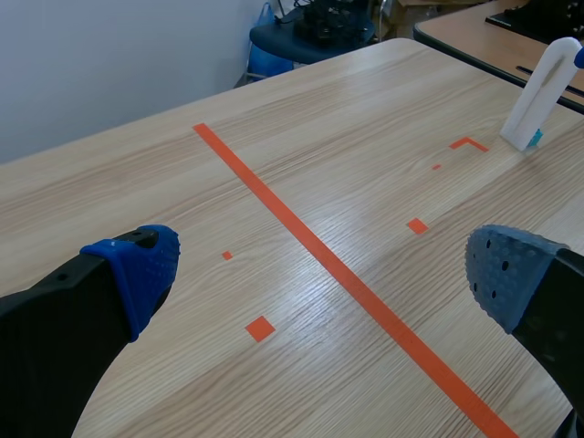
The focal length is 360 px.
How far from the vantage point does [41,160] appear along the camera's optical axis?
0.463m

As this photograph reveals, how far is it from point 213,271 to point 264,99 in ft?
1.096

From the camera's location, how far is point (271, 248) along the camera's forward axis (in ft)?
1.268

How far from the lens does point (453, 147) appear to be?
0.517 metres

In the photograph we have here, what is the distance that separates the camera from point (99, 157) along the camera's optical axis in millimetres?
472

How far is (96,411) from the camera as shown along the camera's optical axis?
0.905ft

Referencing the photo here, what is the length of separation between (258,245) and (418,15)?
189.7cm

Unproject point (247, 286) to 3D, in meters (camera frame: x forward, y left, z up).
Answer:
(0.355, 0.047, -0.061)

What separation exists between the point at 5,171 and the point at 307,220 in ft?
1.260

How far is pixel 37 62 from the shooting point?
3.544 feet

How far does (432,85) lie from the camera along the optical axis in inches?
24.99

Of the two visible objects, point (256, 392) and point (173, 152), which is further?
point (173, 152)

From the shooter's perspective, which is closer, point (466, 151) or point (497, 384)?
point (497, 384)

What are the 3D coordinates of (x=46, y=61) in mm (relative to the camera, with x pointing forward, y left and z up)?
(1097, 770, 507)

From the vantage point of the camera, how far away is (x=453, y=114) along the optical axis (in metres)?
0.576

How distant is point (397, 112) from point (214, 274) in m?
0.395

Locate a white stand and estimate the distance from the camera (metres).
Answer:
(538, 91), 0.470 metres

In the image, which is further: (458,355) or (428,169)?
(428,169)
